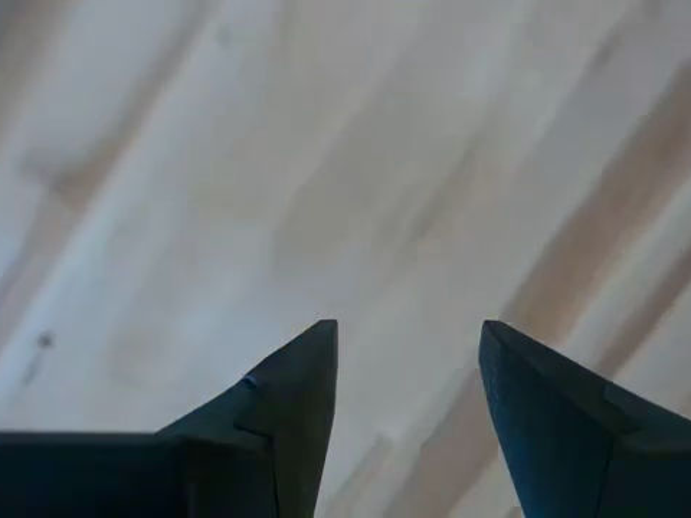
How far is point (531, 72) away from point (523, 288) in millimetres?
122

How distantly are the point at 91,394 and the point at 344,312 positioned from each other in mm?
158

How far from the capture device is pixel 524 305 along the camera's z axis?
27.2 centimetres

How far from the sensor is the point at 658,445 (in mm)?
53

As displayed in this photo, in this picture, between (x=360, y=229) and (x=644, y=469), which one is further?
(x=360, y=229)

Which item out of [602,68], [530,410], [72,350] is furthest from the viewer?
[72,350]

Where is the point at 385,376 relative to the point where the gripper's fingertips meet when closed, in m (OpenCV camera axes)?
(0.007, 0.051, 0.171)

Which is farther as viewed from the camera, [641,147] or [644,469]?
[641,147]

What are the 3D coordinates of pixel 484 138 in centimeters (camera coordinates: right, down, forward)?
(7.8, -6.8, 25.8)

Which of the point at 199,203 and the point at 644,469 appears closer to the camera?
the point at 644,469

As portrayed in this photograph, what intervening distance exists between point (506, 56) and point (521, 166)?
60 millimetres

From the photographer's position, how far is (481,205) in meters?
0.264

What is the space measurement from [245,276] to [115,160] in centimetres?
9.4

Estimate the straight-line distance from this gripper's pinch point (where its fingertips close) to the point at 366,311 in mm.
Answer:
166

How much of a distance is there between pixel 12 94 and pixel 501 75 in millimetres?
263

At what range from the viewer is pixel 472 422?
28.4cm

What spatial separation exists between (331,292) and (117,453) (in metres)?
0.236

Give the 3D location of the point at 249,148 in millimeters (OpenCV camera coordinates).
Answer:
(-52, -60, 260)

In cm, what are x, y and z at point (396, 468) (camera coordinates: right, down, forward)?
(3.2, 13.2, 28.9)

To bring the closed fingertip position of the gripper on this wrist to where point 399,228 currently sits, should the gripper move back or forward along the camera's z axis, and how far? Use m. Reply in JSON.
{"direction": "forward", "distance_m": 0.158}

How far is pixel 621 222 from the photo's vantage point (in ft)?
0.867

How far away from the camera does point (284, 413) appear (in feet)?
0.213

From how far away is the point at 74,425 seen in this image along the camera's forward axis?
28.6 centimetres

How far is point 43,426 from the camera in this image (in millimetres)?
286

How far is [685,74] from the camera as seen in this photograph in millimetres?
251

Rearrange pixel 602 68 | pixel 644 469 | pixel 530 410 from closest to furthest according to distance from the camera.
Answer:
pixel 644 469
pixel 530 410
pixel 602 68

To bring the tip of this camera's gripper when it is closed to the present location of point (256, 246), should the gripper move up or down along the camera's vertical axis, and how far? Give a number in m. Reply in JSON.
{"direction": "up", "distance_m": 0.027}
